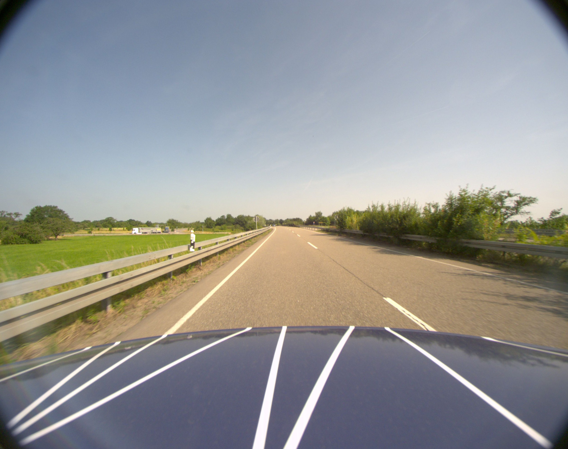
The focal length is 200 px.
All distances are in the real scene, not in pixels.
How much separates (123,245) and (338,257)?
239ft

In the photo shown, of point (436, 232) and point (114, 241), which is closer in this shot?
point (436, 232)

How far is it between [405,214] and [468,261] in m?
4.72

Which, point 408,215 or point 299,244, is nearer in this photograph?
point 408,215

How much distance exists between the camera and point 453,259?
851 centimetres

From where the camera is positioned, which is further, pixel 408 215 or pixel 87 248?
pixel 87 248

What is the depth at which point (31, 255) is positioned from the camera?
3779 centimetres

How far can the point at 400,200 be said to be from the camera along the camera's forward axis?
13532 mm

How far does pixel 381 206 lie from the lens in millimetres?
17131

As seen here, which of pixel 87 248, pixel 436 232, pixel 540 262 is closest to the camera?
pixel 540 262

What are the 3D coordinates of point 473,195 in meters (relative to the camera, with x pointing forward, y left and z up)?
(8.73, -8.23, 1.36)

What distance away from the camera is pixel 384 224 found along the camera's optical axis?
13617 millimetres

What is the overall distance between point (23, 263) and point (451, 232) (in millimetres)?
52772

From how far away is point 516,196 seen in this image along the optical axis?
1902 inches

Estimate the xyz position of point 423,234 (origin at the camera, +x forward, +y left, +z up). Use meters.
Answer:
(9.38, -6.51, -0.38)

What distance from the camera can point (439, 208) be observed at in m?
8.68

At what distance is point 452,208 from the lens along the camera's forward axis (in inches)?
354

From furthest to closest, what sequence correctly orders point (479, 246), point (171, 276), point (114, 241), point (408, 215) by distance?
point (114, 241)
point (408, 215)
point (479, 246)
point (171, 276)

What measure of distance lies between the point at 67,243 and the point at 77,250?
2365 centimetres

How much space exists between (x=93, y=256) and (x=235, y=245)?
42.5m

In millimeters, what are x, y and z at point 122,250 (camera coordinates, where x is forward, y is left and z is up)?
(47337, 38663, -5494)

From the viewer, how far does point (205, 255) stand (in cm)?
740

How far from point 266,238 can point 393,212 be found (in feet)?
43.2
